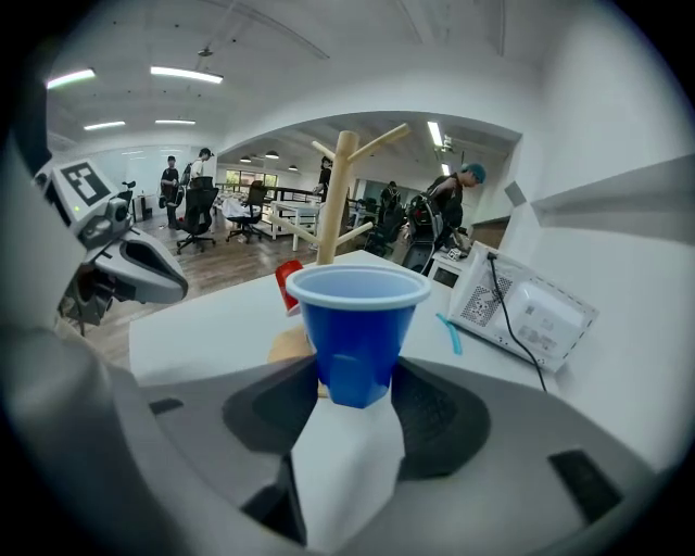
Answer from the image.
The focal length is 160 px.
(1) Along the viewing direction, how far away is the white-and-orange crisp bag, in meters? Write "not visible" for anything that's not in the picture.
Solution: not visible
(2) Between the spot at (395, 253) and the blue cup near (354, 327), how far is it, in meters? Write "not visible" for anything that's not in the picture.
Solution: About 4.14 m
